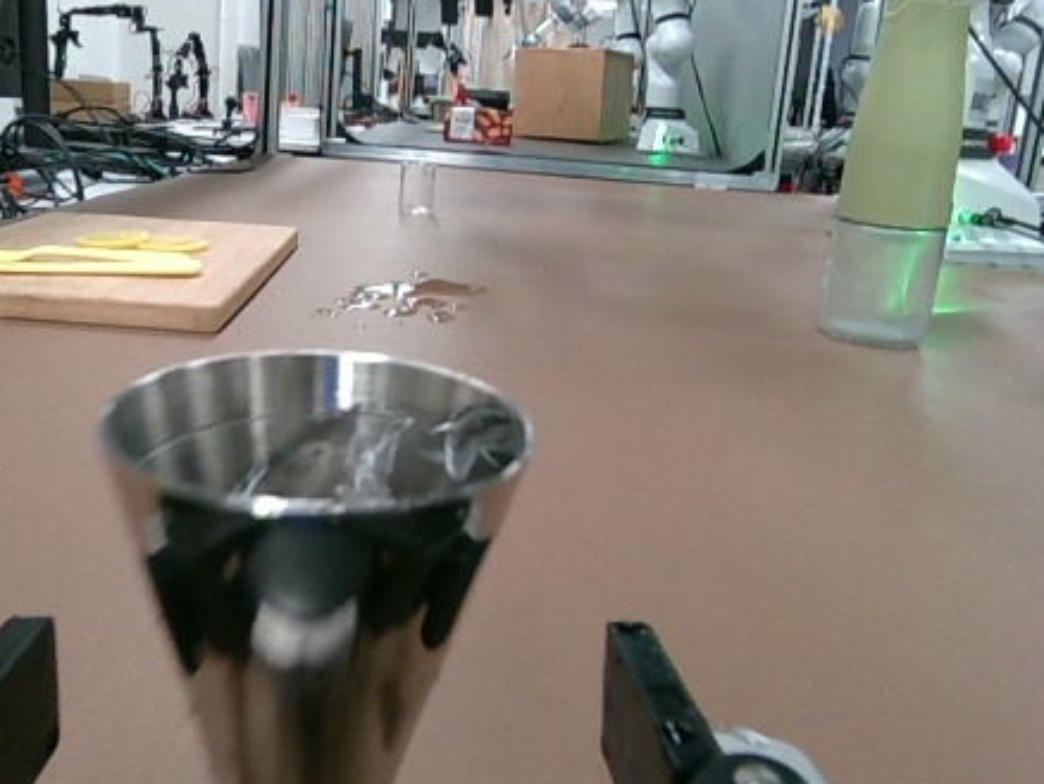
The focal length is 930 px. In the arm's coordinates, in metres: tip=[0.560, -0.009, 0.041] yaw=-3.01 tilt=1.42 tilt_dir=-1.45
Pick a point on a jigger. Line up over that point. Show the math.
Jigger: pixel (339, 482)
Spot straight below the gripper: (334, 638)
Gap right in the image ≈ 0.001 m
Gap up in the image ≈ -0.010 m (as if seen from straight overhead; perspective puts the point's pixel above the landing spot)
Image right, in the arm's axes = (cos(yaw), sin(yaw)) = (cos(-3.01), sin(-3.01)) = (-0.991, -0.131)
Image up, in the arm's axes = (-sin(yaw), cos(yaw)) = (0.131, -0.991)
Move = gap right × image right + gap up × image up = 0.001 × (-0.991, -0.131) + (-0.010) × (0.131, -0.991) = (-0.002, 0.010) m
Target = tip + move = (0.560, -0.009) + (-0.002, 0.010) = (0.558, 0.001) m
Distance to move = √((-0.002)² + 0.010²) = 0.010 m
Lined up already (within 0.02 m)? 0.010 < 0.02, so yes
